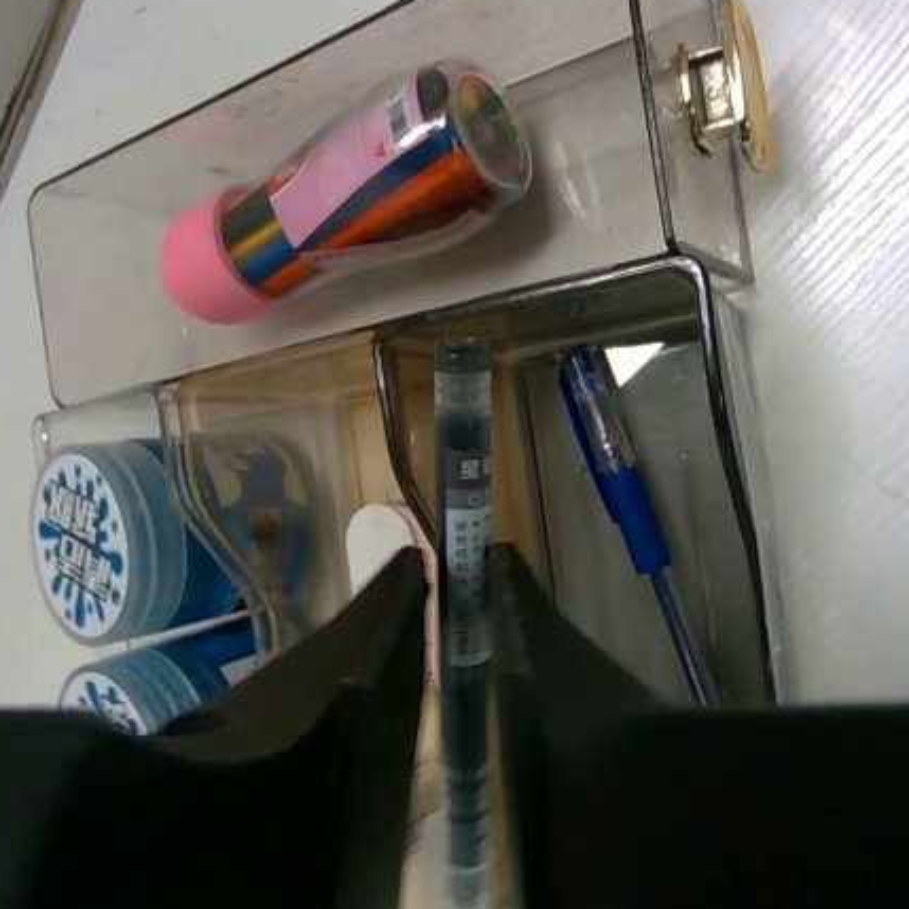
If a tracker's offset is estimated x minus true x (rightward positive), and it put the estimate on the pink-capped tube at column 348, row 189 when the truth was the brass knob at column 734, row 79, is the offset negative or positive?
negative
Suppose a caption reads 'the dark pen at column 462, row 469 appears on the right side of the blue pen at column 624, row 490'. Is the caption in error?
yes
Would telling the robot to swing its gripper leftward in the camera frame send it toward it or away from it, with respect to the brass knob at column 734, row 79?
away from it
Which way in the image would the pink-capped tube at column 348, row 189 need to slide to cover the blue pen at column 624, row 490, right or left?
right
